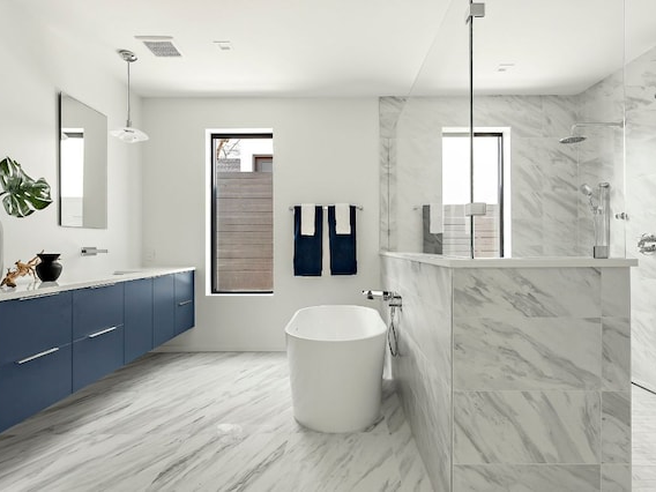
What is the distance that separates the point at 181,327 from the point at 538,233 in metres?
2.94

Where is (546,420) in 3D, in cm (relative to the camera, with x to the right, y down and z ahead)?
(72, 58, 135)

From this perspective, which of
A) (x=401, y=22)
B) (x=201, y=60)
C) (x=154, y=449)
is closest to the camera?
(x=154, y=449)

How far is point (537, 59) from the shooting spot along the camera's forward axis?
4.63 ft

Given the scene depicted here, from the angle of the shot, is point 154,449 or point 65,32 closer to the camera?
point 154,449

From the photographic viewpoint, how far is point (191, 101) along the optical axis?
3844 mm

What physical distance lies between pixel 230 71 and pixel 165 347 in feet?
8.09

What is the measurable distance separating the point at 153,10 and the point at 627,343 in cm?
286

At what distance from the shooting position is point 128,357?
2.60 meters

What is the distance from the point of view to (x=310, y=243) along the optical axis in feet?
12.1

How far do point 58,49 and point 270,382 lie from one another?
2619 mm

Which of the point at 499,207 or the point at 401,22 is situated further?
the point at 401,22

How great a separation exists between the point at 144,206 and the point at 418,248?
2.72 meters

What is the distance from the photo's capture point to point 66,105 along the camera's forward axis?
275cm

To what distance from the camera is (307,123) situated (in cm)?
381

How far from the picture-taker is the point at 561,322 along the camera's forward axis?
1358mm

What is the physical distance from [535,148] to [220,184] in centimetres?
317

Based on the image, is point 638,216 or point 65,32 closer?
point 638,216

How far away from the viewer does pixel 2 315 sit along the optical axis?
1587mm

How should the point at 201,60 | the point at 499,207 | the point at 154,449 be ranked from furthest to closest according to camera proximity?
the point at 201,60 → the point at 154,449 → the point at 499,207

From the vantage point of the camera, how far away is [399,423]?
2295 millimetres

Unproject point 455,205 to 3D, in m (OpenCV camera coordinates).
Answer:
(0.53, -0.17, 1.72)

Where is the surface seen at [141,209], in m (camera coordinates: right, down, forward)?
(-1.71, -0.33, 3.84)
